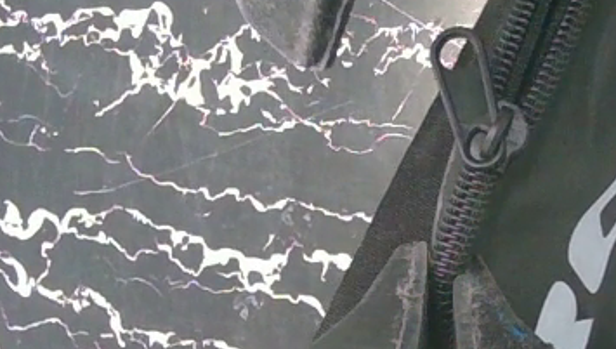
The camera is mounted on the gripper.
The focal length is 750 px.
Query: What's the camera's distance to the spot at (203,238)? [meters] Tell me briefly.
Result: Roughly 0.465 m.
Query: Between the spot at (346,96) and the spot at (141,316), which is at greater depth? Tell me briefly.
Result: Farther: the spot at (141,316)
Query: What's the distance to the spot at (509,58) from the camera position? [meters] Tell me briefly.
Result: The camera is 0.125 m from the spot at (509,58).
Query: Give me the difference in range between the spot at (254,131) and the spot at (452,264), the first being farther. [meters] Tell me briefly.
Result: Roughly 0.311 m.
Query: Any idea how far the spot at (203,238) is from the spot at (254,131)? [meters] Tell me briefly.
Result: I'd say 0.074 m.
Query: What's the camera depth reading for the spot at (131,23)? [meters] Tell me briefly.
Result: Depth: 0.502 m.
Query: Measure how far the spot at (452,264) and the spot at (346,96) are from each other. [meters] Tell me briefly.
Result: approx 0.277 m
